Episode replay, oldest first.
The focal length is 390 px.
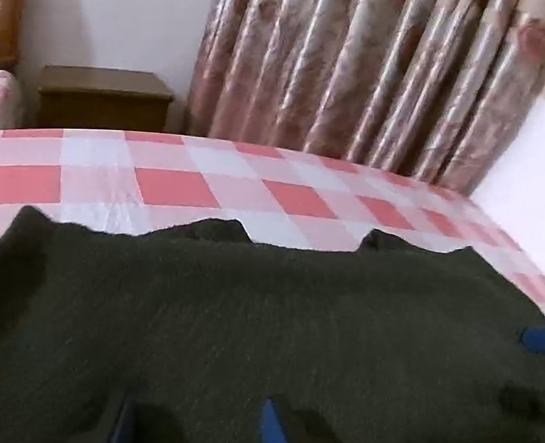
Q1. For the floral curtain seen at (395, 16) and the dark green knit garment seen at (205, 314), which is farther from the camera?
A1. the floral curtain

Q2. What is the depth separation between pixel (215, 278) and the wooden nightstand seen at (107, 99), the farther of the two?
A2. 1.028 meters

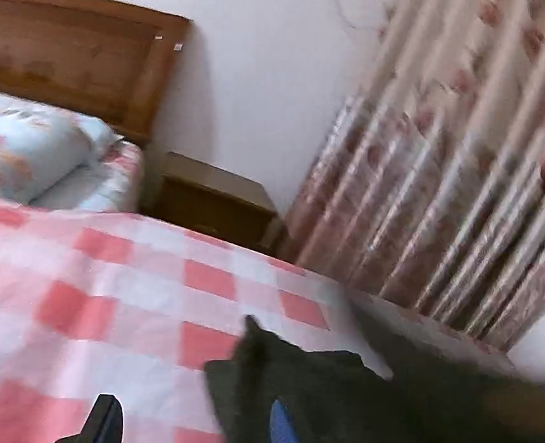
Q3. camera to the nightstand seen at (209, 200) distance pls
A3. 1.484 meters

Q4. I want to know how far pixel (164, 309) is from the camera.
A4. 0.312 meters

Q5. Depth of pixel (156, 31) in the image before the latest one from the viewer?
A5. 1.445 meters

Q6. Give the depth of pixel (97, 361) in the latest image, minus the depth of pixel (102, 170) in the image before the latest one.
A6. -0.049 meters

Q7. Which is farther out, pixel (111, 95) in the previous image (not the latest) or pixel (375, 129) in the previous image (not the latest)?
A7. pixel (111, 95) in the previous image (not the latest)

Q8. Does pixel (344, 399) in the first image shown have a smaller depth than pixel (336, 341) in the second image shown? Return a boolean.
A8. true

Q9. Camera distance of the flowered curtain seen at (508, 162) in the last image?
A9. 0.767 meters

